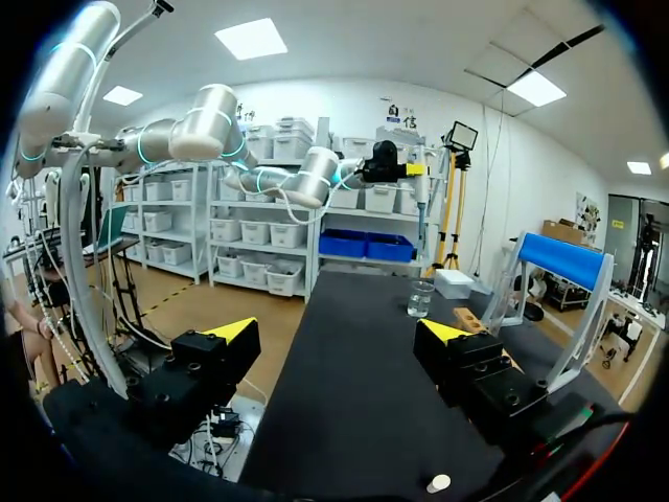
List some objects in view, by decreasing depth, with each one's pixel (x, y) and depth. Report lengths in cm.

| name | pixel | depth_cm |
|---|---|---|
| white box | [174, 253] | 223.9 |
| white box | [159, 221] | 223.2 |
| white box | [229, 265] | 220.7 |
| white box | [158, 190] | 212.0 |
| white box | [254, 271] | 211.3 |
| white box | [252, 232] | 207.0 |
| white box | [222, 229] | 206.8 |
| white box | [226, 192] | 206.2 |
| white metal shelf | [300, 251] | 206.1 |
| white box | [285, 235] | 204.0 |
| white box | [181, 189] | 199.9 |
| blue plastic bin | [332, 242] | 195.6 |
| white plastic bin | [282, 276] | 194.5 |
| blue plastic bin | [381, 246] | 191.8 |
| white box | [343, 198] | 189.2 |
| white box | [291, 146] | 187.3 |
| white box | [381, 199] | 183.5 |
| white box | [351, 147] | 182.2 |
| white box | [451, 283] | 64.6 |

